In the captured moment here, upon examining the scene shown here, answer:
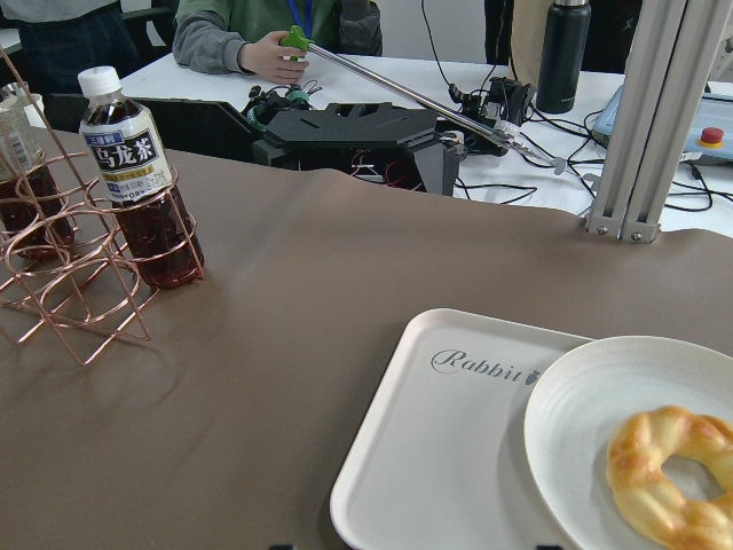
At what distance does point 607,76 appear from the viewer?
110.9 centimetres

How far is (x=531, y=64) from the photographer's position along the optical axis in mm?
1031

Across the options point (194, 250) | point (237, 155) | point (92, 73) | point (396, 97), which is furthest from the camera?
point (396, 97)

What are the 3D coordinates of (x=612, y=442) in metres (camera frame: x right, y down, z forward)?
(0.167, 0.116, 0.361)

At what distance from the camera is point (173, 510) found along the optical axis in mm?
374

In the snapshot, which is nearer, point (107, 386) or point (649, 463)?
point (649, 463)

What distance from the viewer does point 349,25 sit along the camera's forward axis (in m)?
1.50

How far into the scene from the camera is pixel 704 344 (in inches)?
17.43

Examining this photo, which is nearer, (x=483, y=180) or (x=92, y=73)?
(x=92, y=73)

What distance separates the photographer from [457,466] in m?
0.38

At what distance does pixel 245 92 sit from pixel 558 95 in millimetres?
677

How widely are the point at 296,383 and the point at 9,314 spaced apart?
0.33 meters

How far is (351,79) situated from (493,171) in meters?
0.51

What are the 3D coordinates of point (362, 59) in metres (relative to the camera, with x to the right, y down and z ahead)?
(-0.013, -0.532, 1.314)

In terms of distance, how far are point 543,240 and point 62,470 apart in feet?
1.59

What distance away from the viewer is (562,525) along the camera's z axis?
0.32 metres

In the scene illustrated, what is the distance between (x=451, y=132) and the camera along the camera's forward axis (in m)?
0.88

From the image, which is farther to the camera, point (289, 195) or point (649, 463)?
point (289, 195)

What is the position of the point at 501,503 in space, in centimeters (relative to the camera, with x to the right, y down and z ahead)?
(9.0, 15.5, 35.6)

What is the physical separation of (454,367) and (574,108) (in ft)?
2.51

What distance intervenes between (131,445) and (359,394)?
7.23 inches

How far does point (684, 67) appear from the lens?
0.43m

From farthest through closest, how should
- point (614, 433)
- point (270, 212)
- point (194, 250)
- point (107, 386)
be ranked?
1. point (270, 212)
2. point (194, 250)
3. point (107, 386)
4. point (614, 433)
